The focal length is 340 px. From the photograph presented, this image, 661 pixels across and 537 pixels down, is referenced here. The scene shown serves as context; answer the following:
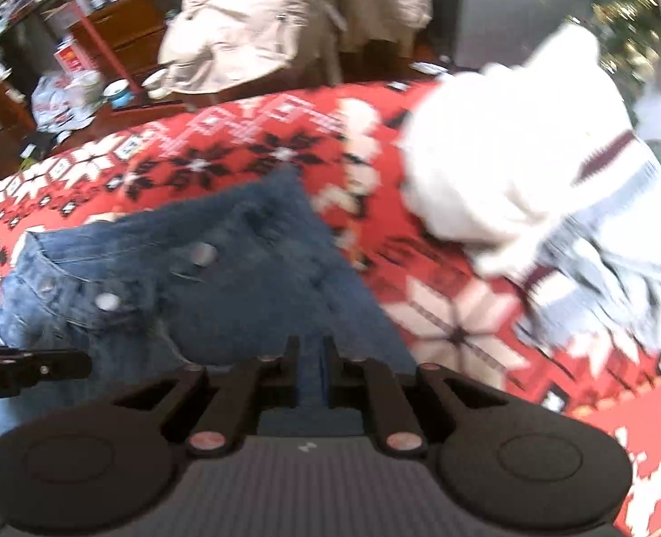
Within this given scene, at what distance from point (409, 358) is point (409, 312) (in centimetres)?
3.3

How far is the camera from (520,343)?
0.195 meters

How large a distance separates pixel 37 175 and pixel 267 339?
1.494ft

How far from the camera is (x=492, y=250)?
19.7 centimetres

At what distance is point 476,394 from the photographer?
0.237 ft

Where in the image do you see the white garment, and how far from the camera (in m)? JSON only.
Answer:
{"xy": [513, 178], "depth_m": 0.145}

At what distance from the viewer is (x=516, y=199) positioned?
15.1 cm

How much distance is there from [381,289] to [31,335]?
31.2cm

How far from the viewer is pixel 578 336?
0.187 m

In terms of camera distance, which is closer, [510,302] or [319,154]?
[510,302]

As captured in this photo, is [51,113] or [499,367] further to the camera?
[51,113]

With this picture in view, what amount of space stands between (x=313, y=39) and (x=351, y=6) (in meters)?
0.127

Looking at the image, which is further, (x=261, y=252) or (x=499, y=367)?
(x=261, y=252)

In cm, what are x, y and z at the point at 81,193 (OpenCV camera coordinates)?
(-28.9, -8.7, 30.4)

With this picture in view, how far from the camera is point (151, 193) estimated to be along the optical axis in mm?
288

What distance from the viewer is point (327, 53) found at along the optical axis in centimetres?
62.1

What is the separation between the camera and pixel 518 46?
933 mm

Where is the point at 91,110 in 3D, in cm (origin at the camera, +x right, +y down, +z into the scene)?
(-124.0, -83.2, 127.1)
